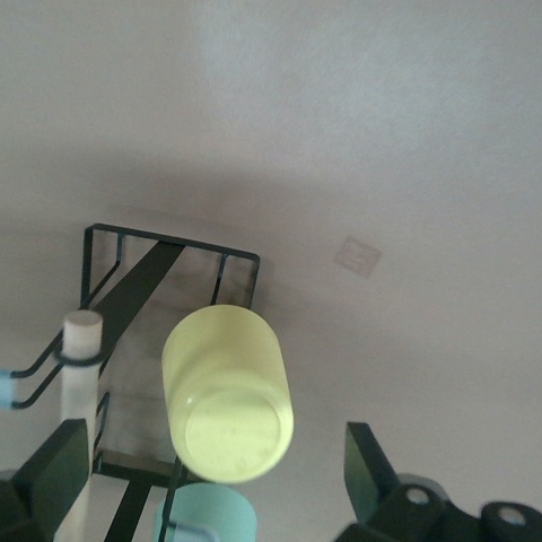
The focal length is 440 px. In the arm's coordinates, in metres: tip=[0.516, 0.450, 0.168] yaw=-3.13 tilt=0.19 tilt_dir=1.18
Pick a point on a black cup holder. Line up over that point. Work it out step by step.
Black cup holder: at (141, 289)
Where the gripper would land: (233, 370)
Gap right in the image ≈ -0.053 m
Gap up in the image ≈ 0.028 m
Image right, in the arm's axes = (cos(yaw), sin(yaw)) = (cos(-3.13), sin(-3.13)) = (-1.000, -0.012)
Image up, in the arm's axes = (-sin(yaw), cos(yaw)) = (0.012, -1.000)
Move = gap right × image right + gap up × image up = -0.053 × (-1.000, -0.012) + 0.028 × (0.012, -1.000) = (0.053, -0.027) m
Goal = tip + move = (0.516, 0.450) + (0.053, -0.027) = (0.569, 0.423) m
Distance to move = √(0.053² + (-0.027)²) = 0.059 m
Lined up before the move (within 0.02 m)? 0.059 ≥ 0.02, so no
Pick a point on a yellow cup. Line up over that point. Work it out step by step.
Yellow cup: at (226, 394)
Where the gripper would land: (233, 370)
Gap right in the image ≈ -0.003 m
Gap up in the image ≈ -0.009 m
Image right, in the arm's axes = (cos(yaw), sin(yaw)) = (cos(-3.13), sin(-3.13)) = (-1.000, -0.012)
Image up, in the arm's axes = (-sin(yaw), cos(yaw)) = (0.012, -1.000)
Move = gap right × image right + gap up × image up = -0.003 × (-1.000, -0.012) + (-0.009) × (0.012, -1.000) = (0.003, 0.009) m
Goal = tip + move = (0.516, 0.450) + (0.003, 0.009) = (0.519, 0.459) m
Distance to move = √(0.003² + 0.009²) = 0.009 m
Lined up before the move (within 0.02 m)? 0.009 < 0.02, so yes
